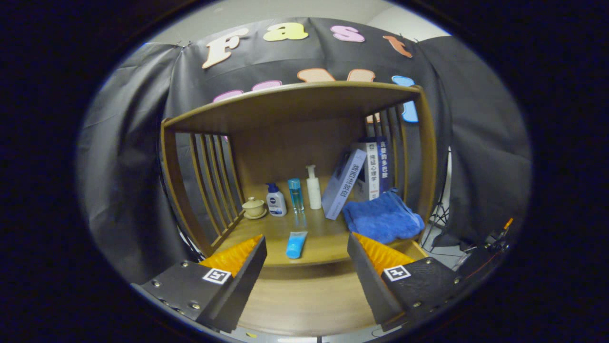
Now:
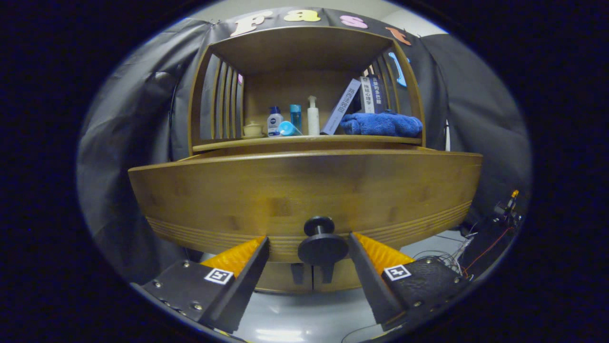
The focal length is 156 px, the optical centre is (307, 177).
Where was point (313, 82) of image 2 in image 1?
[309, 139]
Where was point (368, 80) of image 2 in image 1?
[375, 147]
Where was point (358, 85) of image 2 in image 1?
[363, 158]
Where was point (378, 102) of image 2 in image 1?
[384, 175]
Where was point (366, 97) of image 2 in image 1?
[371, 172]
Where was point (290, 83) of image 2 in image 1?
[283, 143]
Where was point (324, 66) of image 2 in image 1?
[320, 118]
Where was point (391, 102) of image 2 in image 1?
[399, 179]
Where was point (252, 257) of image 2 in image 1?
on the gripper
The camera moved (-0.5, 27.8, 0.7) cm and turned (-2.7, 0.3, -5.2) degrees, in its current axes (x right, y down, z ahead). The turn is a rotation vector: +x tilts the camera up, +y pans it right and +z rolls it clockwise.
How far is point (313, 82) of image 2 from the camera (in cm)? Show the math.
Match in image 1: (309, 139)
Lens distortion: too large to triangulate
Depth ≈ 54.3 cm
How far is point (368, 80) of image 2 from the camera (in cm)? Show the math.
Match in image 1: (375, 147)
Lens distortion: too large to triangulate
Depth ≈ 39.7 cm
